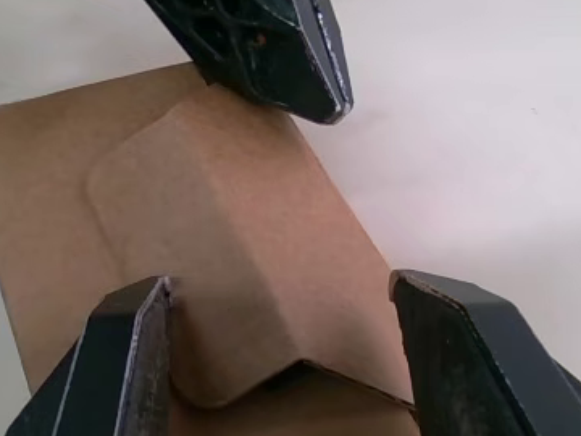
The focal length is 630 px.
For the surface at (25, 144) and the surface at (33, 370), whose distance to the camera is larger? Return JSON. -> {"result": "surface at (25, 144)"}
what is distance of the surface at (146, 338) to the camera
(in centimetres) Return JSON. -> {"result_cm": 7.5}
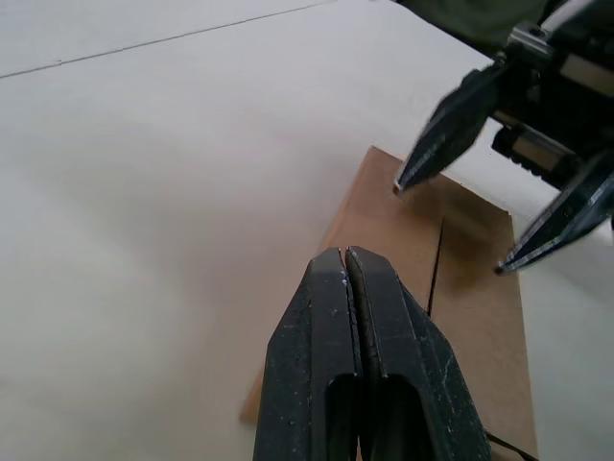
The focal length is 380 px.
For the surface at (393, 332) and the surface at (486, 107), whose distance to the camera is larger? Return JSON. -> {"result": "surface at (486, 107)"}
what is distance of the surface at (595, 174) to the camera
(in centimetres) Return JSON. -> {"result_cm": 11.6}
